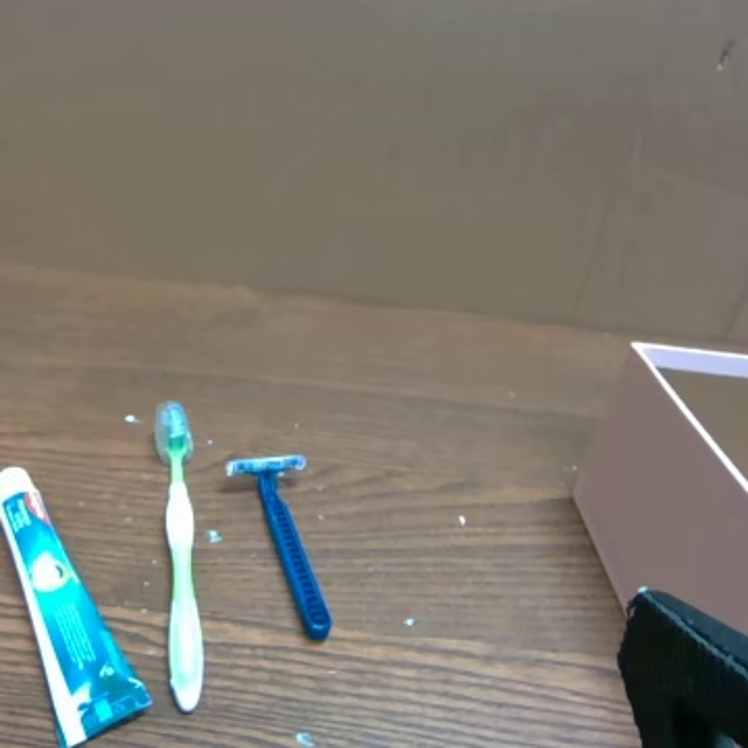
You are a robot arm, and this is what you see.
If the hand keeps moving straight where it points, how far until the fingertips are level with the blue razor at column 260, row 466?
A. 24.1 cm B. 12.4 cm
A
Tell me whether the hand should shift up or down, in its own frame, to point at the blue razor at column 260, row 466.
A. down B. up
A
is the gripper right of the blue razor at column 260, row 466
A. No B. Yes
B
